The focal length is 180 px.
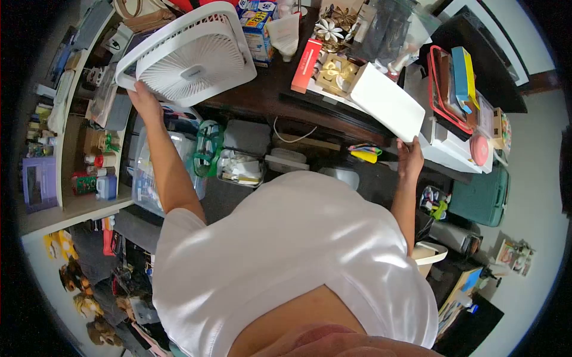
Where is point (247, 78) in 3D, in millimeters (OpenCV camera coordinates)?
(-131, -259, 447)

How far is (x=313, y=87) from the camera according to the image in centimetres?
46.0

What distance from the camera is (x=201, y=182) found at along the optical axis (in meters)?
1.103

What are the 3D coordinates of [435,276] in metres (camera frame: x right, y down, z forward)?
(1.171, 0.874, 0.989)

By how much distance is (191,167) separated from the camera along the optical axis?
36.59 inches

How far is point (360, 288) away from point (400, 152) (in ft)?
1.288

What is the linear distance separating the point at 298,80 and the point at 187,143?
28.47 inches

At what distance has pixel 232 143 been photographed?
99.8 cm

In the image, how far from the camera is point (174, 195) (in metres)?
0.310

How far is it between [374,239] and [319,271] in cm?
8.0

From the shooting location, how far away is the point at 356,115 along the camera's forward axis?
0.481 meters

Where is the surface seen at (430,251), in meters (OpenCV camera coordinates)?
(0.959, 0.571, 0.939)

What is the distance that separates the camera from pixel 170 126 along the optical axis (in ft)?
3.665

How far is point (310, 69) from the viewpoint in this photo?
41.4 cm

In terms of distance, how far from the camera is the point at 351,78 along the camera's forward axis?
0.427 meters
